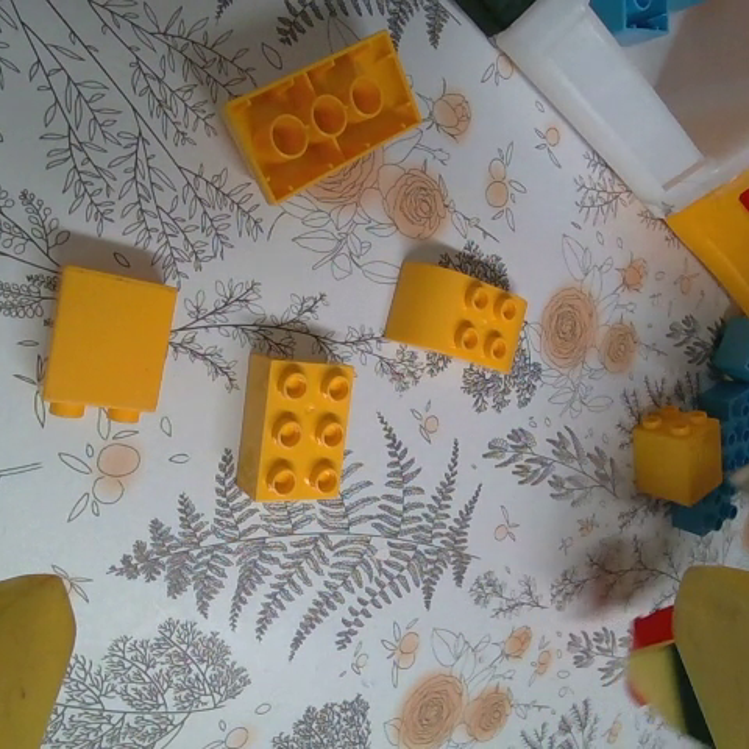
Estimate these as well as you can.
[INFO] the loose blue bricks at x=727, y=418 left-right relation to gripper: Right.
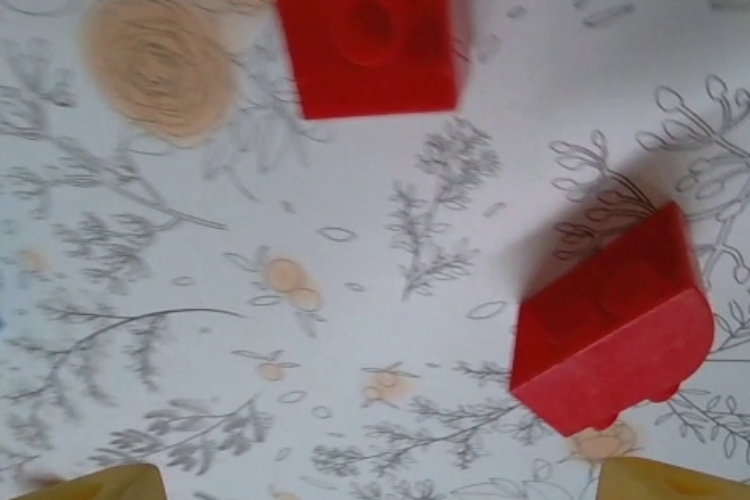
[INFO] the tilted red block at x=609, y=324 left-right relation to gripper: Right.
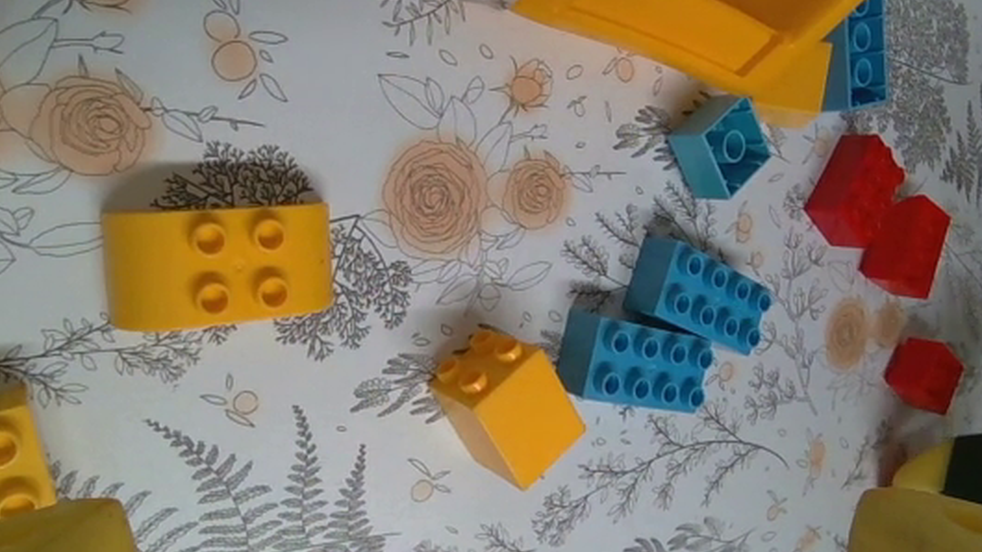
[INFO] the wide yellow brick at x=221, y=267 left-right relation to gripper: Left.
